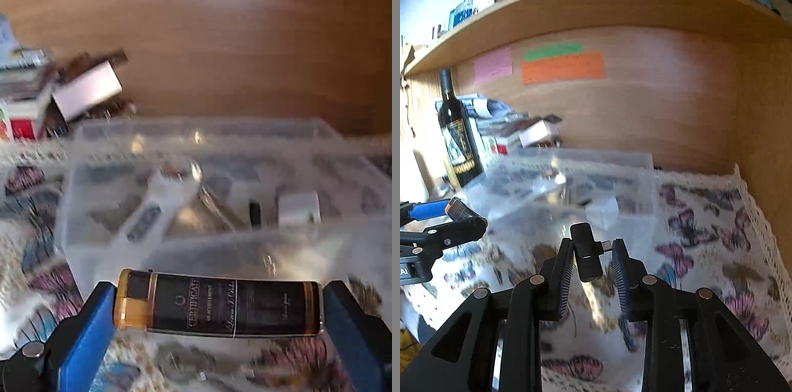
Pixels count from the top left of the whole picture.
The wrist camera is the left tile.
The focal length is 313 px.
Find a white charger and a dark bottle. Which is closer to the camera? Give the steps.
White charger: pixel (298, 206), depth: about 26.5 cm
Dark bottle: pixel (222, 305), depth: about 10.8 cm
Compare the depths: 10.8 < 26.5
Closer: dark bottle
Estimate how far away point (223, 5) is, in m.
0.339
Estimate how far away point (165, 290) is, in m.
0.108
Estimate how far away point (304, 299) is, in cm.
11.2
